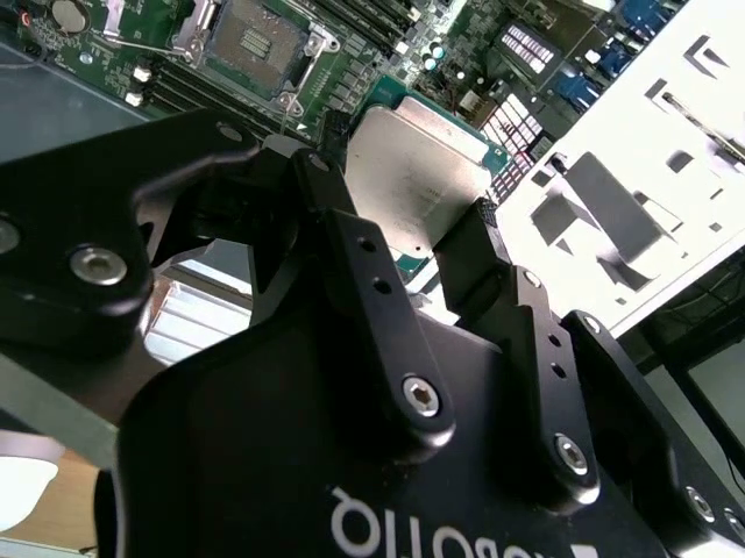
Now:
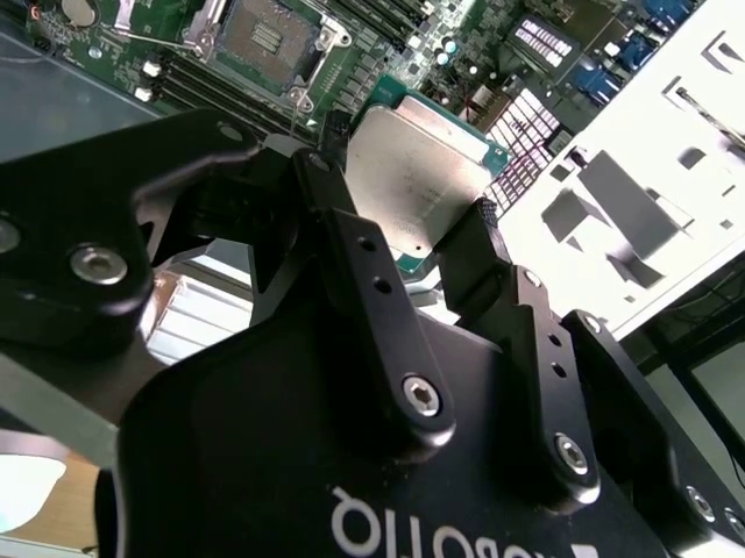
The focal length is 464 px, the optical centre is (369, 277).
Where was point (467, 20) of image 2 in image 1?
[454, 26]
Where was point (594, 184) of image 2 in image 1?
[581, 187]
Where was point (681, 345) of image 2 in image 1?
[678, 346]
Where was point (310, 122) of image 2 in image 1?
[300, 126]
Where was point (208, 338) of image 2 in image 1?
[203, 340]
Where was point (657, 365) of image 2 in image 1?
[654, 366]
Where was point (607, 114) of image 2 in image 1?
[588, 119]
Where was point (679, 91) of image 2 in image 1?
[665, 96]
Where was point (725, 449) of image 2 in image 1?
[721, 449]
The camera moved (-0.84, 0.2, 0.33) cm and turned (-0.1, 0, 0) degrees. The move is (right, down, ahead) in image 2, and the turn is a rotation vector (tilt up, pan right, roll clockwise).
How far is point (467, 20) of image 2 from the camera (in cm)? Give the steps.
Match in image 1: (454, 26)
Lens distortion: small
Corrected for the turn = (454, 26) rotated by (0.1, 0, 0) degrees = (454, 25)
Disparity in x = 454 - 467 = -13 px
Pixels from centre = 454 - 369 = 85 px
Depth = (focal length * move right - pixels from centre * move ahead) / disparity = (464 * (-0.84) - 85 * 0.33) / (-13) = (-389.76 - 28.05) / (-13) = -417.81 / (-13) = 32.1 cm
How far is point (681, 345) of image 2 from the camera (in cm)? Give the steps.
Match in image 1: (678, 346)
Lens distortion: small
Corrected for the turn = (678, 346) rotated by (0.1, 0, 0) degrees = (678, 345)
Disparity in x = 678 - 681 = -3 px, too small to triangulate
Depth by eye: about 154.1 cm
